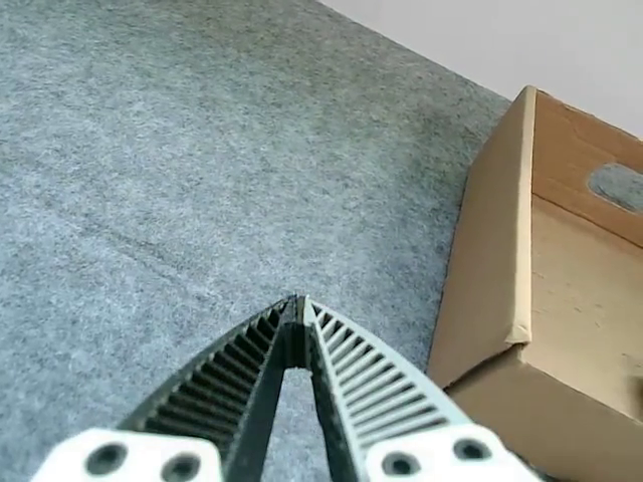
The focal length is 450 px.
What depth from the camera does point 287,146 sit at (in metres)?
0.273

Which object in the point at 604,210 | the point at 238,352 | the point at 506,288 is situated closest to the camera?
the point at 238,352

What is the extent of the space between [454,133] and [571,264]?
0.398ft

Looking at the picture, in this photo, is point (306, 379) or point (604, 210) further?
point (604, 210)

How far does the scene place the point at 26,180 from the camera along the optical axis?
208 mm

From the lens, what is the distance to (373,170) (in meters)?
0.282

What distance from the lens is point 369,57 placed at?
14.24 inches

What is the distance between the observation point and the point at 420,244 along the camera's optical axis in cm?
25.5

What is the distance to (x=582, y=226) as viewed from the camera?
0.306 metres

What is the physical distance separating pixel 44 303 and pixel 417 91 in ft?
0.947

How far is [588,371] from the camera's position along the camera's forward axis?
23.5cm

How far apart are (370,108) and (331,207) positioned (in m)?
0.106

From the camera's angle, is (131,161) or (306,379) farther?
(131,161)

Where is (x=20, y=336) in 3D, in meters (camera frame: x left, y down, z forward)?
(0.111, 0.036, 0.168)

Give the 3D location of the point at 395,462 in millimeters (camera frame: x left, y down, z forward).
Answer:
(-12, 36, 74)

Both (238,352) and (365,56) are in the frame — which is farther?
(365,56)

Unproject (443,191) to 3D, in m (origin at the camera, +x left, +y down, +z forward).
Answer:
(-0.078, -0.031, 0.289)

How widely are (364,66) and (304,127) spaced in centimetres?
9.9

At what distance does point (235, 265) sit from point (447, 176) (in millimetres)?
161

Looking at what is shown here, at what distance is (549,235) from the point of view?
11.44 inches

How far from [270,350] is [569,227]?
26.1cm

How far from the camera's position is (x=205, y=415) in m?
0.088

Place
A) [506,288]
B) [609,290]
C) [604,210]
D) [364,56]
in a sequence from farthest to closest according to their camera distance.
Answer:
[364,56] → [604,210] → [609,290] → [506,288]
